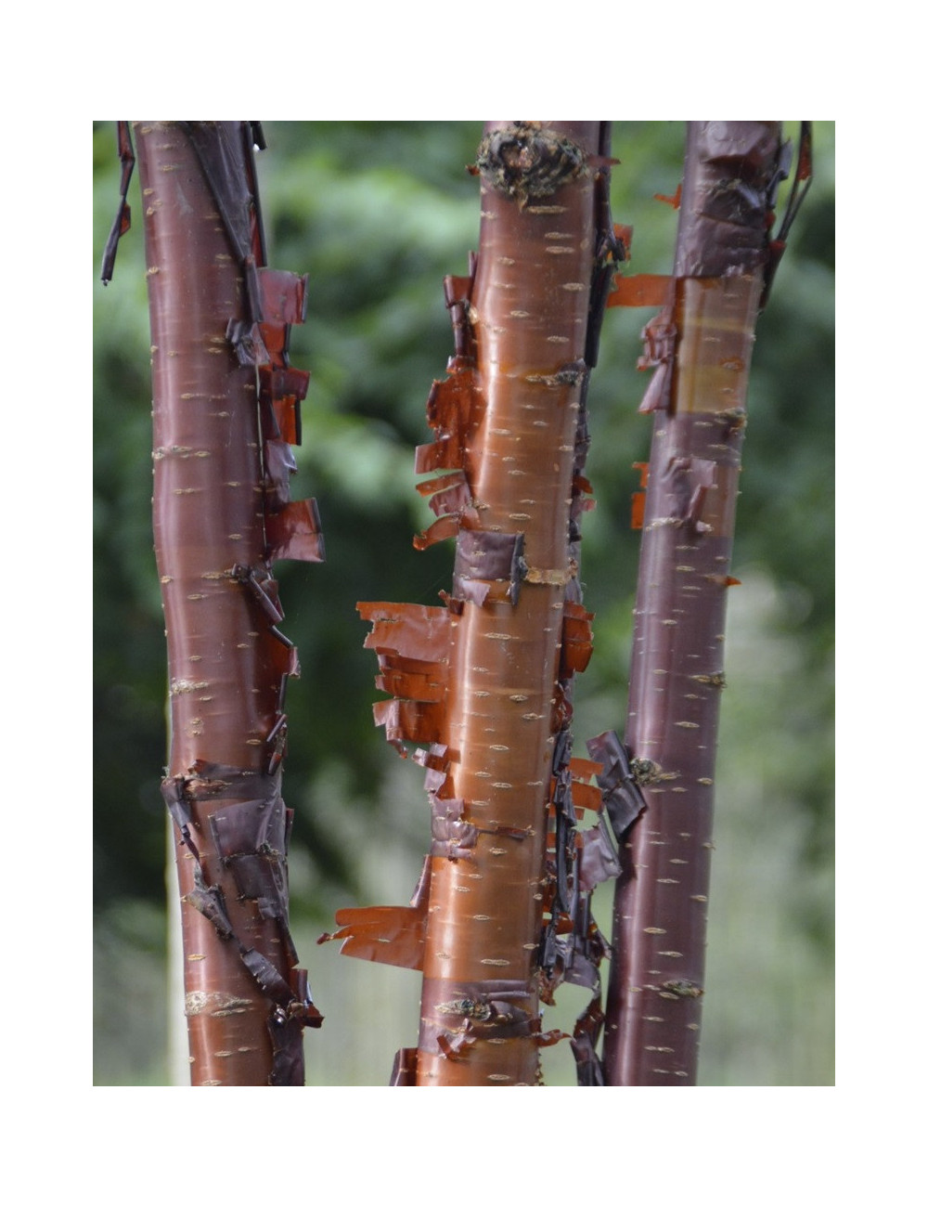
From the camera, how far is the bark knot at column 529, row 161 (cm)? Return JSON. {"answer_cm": 111.8}
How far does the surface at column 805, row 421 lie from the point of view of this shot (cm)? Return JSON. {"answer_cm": 154.2}
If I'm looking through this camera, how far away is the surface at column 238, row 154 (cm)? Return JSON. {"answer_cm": 120.0}
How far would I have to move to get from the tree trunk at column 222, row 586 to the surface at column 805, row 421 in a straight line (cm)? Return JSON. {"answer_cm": 56.1}
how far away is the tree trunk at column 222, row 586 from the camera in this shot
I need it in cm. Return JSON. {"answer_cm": 119.2}
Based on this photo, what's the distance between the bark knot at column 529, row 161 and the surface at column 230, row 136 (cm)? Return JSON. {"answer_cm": 20.0}
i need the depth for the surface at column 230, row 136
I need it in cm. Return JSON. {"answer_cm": 119.7}
